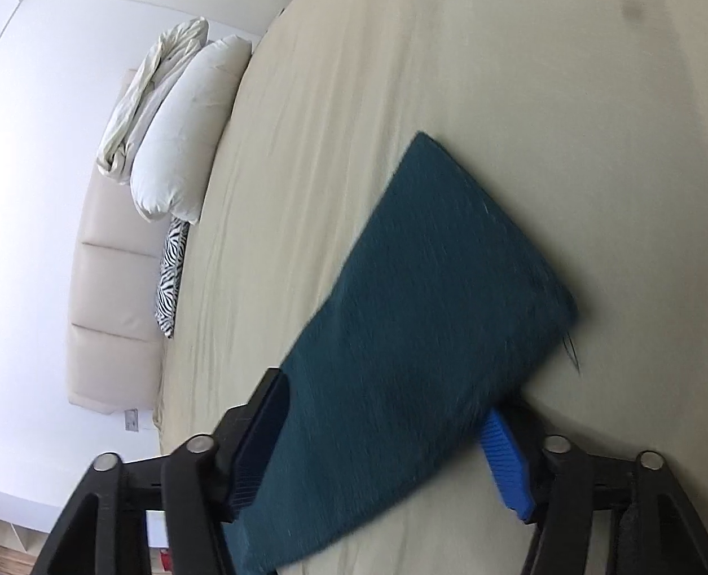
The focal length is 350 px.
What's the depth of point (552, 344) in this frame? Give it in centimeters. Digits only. 12.4
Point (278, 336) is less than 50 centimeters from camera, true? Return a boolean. True
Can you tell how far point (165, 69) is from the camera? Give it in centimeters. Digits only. 88.1
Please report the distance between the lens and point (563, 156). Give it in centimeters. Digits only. 12.9
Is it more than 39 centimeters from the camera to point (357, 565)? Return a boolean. False
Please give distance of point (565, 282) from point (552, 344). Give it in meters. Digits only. 0.026
